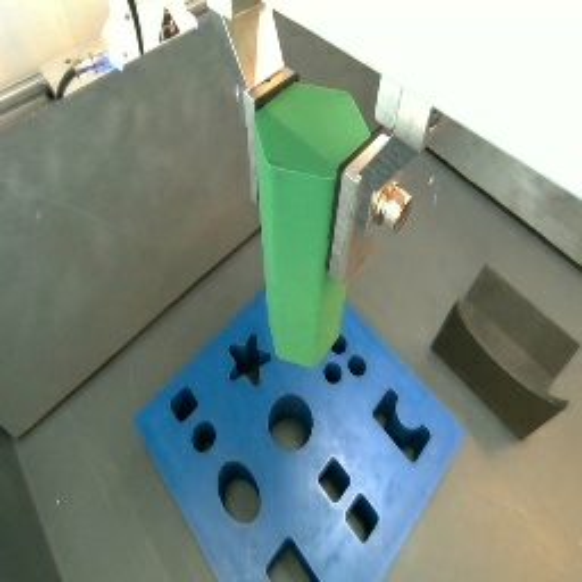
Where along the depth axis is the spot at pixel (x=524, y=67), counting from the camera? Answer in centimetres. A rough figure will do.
6 centimetres
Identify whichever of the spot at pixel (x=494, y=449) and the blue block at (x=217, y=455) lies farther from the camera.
the spot at pixel (x=494, y=449)
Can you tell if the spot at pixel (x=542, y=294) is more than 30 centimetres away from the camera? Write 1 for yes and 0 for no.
1
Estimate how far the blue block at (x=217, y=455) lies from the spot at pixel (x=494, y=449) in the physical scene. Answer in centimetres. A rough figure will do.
29 centimetres
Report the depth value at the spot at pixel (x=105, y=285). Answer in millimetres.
360 millimetres
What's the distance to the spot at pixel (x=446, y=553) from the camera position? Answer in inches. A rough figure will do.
13 inches
